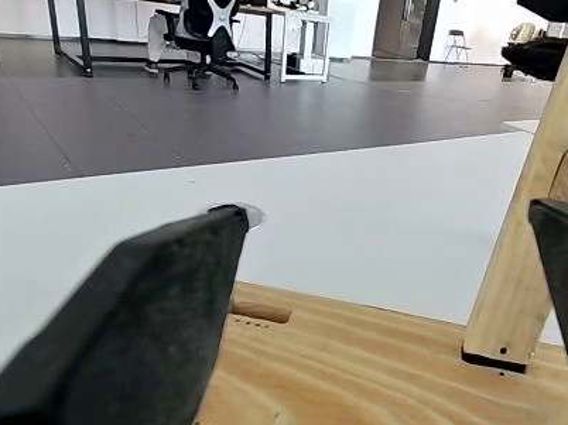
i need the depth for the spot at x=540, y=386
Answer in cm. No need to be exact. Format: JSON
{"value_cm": 22}

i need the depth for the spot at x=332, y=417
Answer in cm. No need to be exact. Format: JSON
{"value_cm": 21}

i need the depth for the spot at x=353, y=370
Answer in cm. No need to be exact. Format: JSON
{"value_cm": 23}

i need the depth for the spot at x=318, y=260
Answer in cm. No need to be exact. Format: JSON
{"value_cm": 36}

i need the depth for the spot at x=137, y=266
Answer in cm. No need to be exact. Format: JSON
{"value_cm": 7}

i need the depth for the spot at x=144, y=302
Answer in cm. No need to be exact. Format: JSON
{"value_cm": 7}

